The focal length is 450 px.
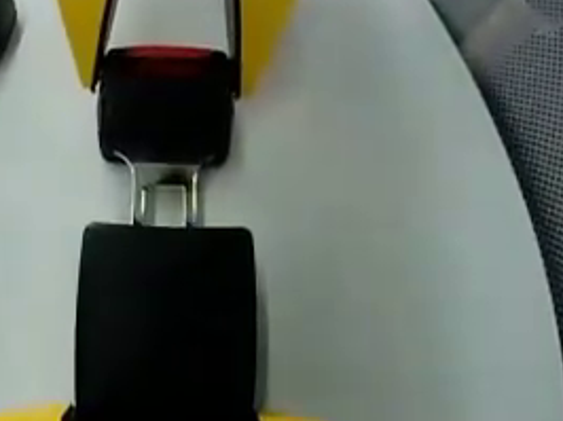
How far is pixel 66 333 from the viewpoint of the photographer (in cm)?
12.9

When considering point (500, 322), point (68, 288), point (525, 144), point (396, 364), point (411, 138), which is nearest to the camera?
point (68, 288)

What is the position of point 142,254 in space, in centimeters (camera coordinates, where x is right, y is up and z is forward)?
(-3.8, -1.2, 11.9)

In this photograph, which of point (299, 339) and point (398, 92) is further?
point (398, 92)

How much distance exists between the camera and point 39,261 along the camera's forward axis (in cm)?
13.7

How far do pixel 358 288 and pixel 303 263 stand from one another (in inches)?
0.92

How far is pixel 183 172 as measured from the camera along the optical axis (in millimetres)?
162

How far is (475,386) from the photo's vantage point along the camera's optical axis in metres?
0.161

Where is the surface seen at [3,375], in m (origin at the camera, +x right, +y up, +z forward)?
(-0.085, -0.055, 0.116)

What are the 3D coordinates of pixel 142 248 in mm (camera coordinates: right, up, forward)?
(-38, -11, 120)

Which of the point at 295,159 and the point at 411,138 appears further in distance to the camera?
the point at 411,138

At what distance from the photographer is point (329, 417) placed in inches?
5.57

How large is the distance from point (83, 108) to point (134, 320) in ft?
0.332

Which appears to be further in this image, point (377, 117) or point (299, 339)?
point (377, 117)

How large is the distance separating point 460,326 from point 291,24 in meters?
0.167

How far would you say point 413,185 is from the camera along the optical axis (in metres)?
0.195

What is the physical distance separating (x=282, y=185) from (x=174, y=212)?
44 millimetres

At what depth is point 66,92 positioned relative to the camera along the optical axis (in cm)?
17.1

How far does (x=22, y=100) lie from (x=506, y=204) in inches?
9.13

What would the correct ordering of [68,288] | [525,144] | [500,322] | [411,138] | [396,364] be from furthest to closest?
[525,144] → [411,138] → [500,322] → [396,364] → [68,288]

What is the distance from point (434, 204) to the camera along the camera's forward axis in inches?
7.62

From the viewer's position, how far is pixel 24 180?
0.148 meters

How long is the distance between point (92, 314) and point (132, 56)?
0.099 m
